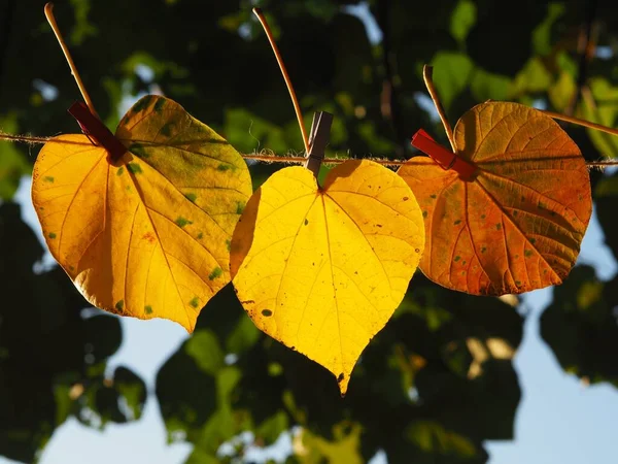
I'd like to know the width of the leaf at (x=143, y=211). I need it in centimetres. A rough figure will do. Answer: I'd say 10cm.
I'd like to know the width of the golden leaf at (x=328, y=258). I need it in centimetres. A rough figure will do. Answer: I'd say 10cm.
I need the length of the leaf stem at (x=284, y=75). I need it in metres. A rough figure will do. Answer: 0.07m, roughly.
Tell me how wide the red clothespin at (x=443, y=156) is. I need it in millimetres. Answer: Probably around 8mm.
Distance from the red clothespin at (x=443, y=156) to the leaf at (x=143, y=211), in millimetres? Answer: Just about 148mm.
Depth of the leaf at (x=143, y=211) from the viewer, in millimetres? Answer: Its depth is about 448mm.
